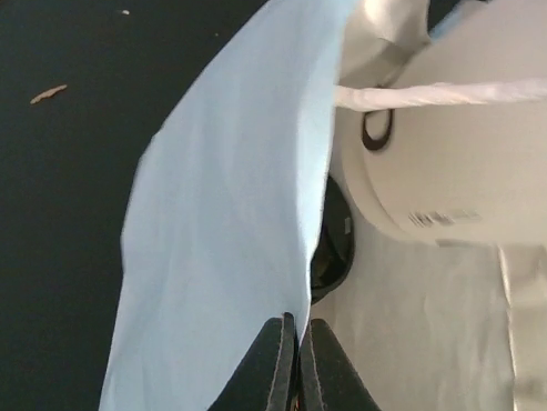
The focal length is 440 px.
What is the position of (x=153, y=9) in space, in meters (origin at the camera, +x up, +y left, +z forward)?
(0.212, 0.129, 0.468)

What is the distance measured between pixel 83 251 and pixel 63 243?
22mm

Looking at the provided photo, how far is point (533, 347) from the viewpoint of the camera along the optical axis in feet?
1.017

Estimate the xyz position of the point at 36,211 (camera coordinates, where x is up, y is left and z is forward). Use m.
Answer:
(-0.006, 0.225, 0.421)

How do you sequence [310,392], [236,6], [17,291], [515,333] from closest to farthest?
[310,392] → [515,333] → [17,291] → [236,6]

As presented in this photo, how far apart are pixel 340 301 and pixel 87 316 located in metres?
0.218

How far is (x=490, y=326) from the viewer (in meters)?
0.318

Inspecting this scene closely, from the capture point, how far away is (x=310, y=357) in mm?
73

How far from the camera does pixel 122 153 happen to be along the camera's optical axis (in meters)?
0.423

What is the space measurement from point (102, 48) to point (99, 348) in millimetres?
303

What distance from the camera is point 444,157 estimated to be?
0.117m

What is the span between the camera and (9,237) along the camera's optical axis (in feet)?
1.371

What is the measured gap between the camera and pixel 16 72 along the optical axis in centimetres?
47.4

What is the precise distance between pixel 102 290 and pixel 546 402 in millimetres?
357

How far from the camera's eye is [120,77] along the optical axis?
0.449 meters

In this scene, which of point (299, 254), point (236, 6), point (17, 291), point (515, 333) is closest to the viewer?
point (299, 254)

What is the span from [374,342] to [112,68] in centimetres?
36.8

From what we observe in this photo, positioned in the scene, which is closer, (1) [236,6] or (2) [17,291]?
(2) [17,291]

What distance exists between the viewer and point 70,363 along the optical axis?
373mm

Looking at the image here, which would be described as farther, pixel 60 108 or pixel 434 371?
pixel 60 108

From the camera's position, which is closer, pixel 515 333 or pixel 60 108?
pixel 515 333

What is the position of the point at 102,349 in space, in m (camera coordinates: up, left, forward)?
(-0.120, 0.142, 0.372)

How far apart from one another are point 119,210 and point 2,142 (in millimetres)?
157
